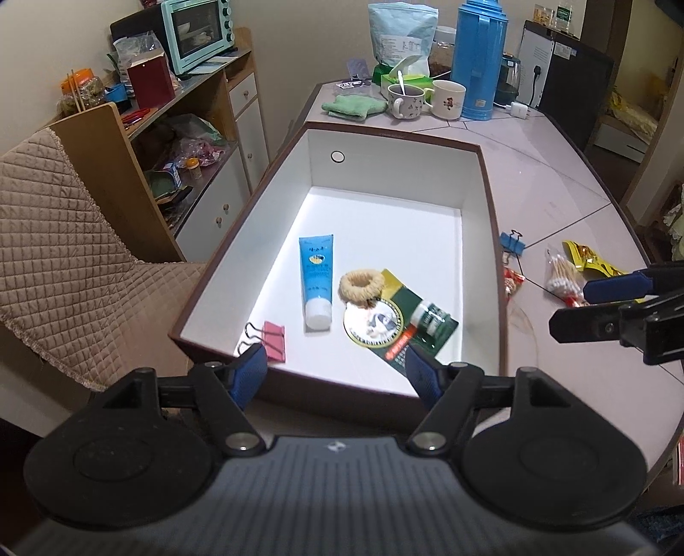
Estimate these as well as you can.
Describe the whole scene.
An open box with a white inside holds a blue tube, a pink binder clip, a cream hair tie and a dark green packet with a small green and white bottle on it. A quilted chair and a cabinet with a mint oven on top are to the left. Black gripper parts show along the bottom and right edges.
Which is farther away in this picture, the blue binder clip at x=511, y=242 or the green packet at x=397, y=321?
blue binder clip
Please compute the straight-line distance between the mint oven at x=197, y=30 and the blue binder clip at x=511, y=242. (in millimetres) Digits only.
1234
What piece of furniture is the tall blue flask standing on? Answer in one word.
Table
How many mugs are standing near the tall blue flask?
There are two mugs near the flask.
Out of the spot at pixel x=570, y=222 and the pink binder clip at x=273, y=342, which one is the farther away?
spot at pixel x=570, y=222
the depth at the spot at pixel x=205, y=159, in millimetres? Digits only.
1068
